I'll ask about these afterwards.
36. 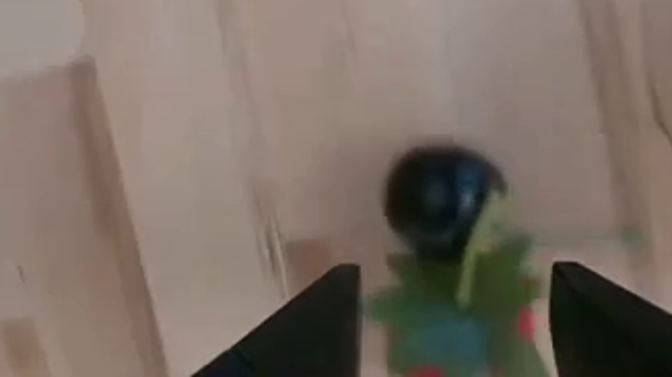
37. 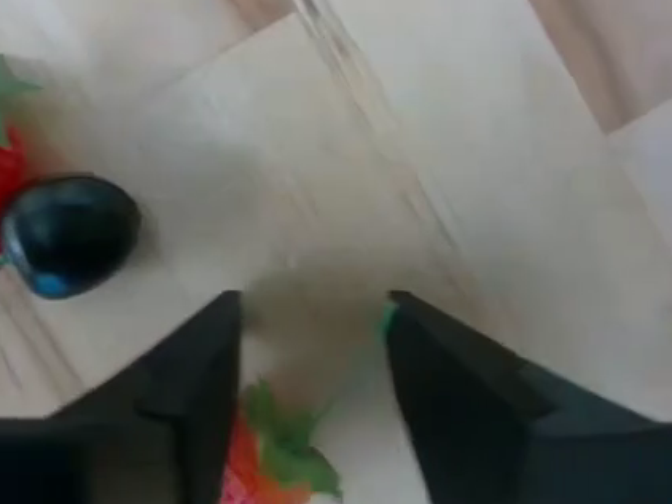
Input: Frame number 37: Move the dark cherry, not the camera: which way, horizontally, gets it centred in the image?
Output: right
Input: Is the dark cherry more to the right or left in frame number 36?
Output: right
